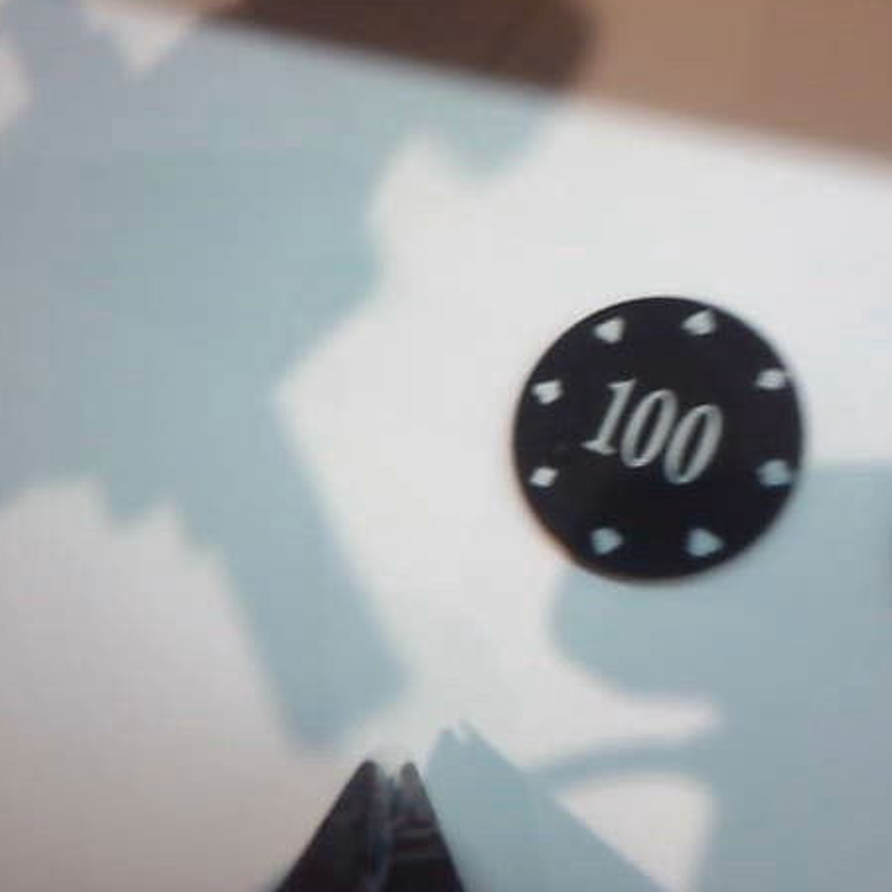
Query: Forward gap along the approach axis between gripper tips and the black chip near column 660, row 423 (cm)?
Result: 4.1
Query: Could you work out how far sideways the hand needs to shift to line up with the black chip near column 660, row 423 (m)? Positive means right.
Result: 0.033
